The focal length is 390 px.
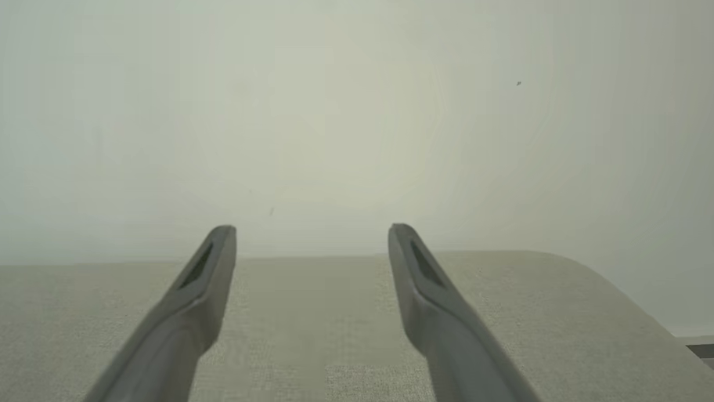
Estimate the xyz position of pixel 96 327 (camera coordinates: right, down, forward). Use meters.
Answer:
(-0.243, 0.118, 0.337)

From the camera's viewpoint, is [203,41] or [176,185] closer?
[203,41]

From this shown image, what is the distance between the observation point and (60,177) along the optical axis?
0.572 m

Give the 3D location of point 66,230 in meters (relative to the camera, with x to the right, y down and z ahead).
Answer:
(-0.492, 0.051, 0.605)

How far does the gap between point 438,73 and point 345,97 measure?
0.135m

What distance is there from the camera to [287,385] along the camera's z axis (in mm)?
288

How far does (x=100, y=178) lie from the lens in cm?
57.5

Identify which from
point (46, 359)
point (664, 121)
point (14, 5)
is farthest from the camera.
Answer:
point (664, 121)

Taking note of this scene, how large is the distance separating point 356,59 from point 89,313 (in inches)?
17.50

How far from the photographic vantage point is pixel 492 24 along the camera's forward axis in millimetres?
533

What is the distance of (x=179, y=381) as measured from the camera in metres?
0.069

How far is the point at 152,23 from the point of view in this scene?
1.650 feet

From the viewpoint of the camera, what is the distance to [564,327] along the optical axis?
0.375m

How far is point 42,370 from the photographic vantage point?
0.286 metres

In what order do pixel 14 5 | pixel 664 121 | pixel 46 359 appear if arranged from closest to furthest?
1. pixel 46 359
2. pixel 14 5
3. pixel 664 121

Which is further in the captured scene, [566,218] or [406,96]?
[566,218]

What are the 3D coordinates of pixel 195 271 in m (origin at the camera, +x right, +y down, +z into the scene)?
(-0.037, 0.016, 0.086)

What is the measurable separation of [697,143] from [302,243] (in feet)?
2.039

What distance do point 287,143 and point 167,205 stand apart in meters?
0.223

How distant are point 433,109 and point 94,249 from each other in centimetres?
60.2

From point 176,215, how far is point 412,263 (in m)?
0.598

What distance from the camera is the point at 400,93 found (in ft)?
1.832

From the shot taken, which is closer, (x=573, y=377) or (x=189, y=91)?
(x=573, y=377)
